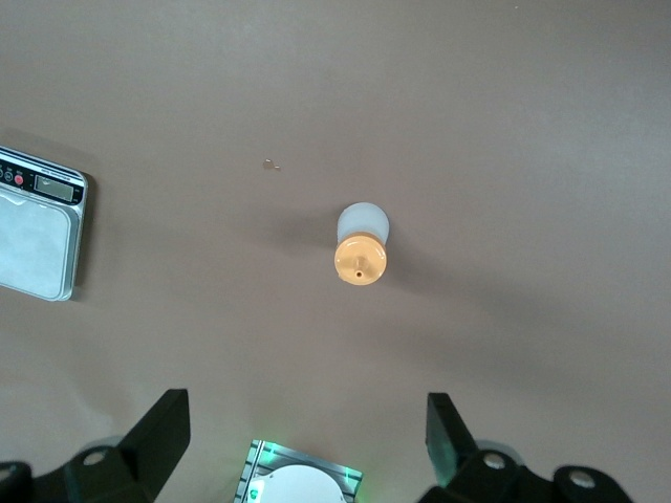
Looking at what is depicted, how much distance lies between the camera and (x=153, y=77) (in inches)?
20.88

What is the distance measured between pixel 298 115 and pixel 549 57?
31.9cm

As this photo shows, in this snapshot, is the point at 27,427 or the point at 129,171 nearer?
the point at 129,171

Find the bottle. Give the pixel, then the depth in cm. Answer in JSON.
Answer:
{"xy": [363, 245], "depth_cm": 40.9}

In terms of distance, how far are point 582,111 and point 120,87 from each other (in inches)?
23.66

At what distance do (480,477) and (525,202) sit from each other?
0.51 meters

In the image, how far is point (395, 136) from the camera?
53.0cm

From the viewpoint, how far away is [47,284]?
585mm

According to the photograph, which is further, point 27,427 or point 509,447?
point 27,427

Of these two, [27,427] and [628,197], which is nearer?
[628,197]

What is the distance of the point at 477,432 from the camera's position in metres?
0.65

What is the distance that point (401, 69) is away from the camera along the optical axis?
507 millimetres

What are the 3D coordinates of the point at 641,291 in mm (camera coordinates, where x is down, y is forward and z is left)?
(54, 563, -424)

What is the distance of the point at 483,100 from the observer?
20.07 inches

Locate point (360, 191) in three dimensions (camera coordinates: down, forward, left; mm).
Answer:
(-84, 553, -30)

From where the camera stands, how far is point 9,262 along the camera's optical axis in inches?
22.76

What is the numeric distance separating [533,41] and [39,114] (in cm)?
65.6

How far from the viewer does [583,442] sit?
2.086 feet
